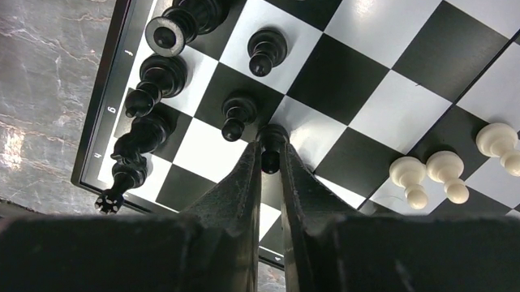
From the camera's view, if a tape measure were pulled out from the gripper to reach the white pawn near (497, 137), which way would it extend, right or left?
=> right
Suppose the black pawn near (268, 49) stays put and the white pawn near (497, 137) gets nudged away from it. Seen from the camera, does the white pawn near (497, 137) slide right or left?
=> right
